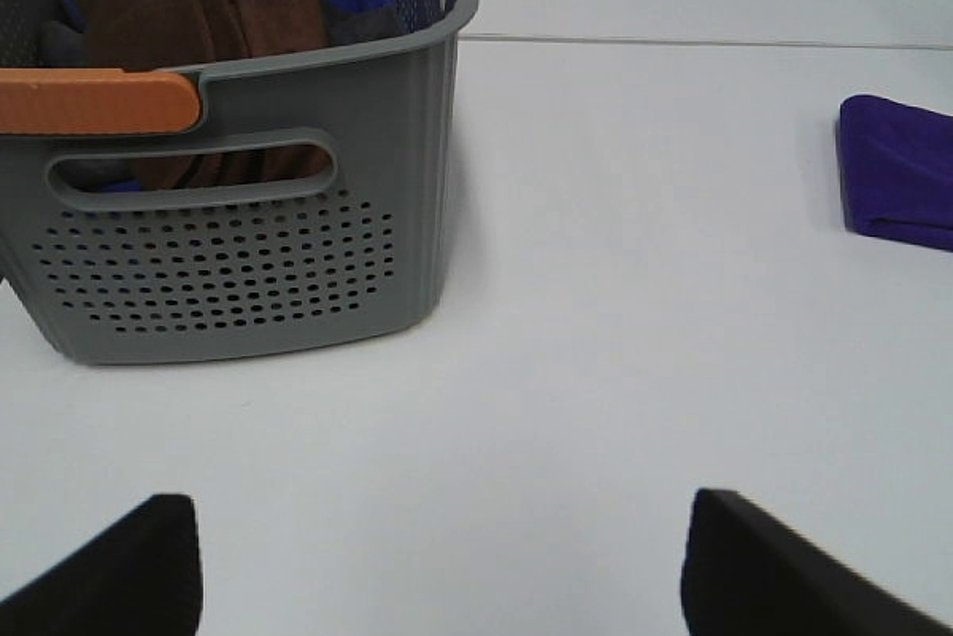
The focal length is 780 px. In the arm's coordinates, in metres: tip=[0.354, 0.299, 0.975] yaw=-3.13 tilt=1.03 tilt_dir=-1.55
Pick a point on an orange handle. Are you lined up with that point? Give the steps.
Orange handle: at (65, 100)
Spot straight below the gripper: below the image
Offset right in the image ≈ -0.142 m
Offset up in the image ≈ 0.207 m
Image right, in the arm's axes = (cos(yaw), sin(yaw)) = (cos(-3.13), sin(-3.13)) = (-1.000, -0.012)
Image up, in the arm's axes = (-sin(yaw), cos(yaw)) = (0.012, -1.000)
Move = offset right · image right + offset up · image up = -0.142 · (-1.000, -0.012) + 0.207 · (0.012, -1.000) = (0.144, -0.205) m
New position = tip + move = (0.354, 0.299) + (0.144, -0.205) = (0.498, 0.094) m
Distance to move = √(0.144² + (-0.205)²) = 0.251 m
Lined up (within 0.02 m)? 0.251 ≥ 0.02, so no
